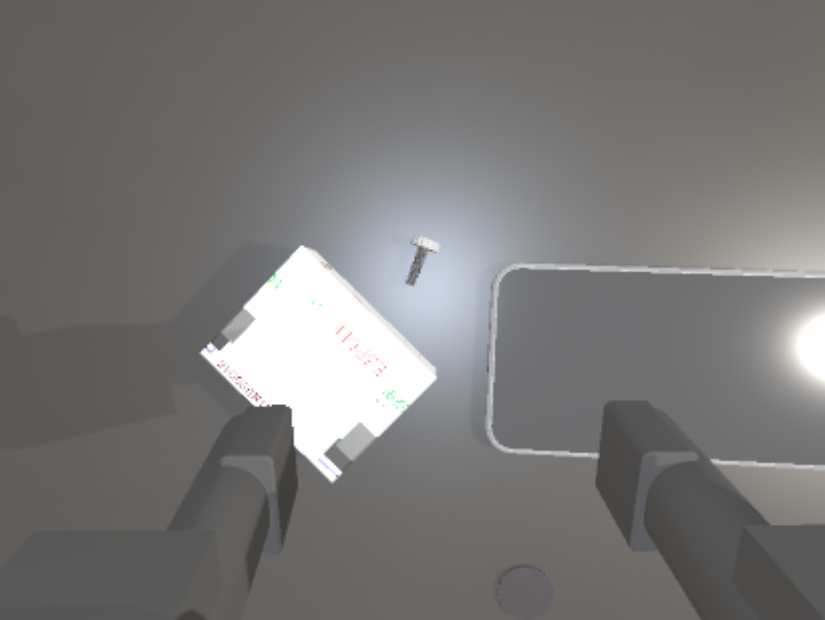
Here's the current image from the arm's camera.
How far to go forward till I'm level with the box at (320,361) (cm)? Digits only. 9.3
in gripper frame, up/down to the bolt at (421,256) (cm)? up by 1.3
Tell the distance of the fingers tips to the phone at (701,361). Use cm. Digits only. 15.3
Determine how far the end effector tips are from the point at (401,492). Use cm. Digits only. 13.3
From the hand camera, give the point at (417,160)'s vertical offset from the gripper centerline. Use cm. up by 4.9
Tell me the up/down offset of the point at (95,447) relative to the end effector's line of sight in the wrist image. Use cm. down by 7.0
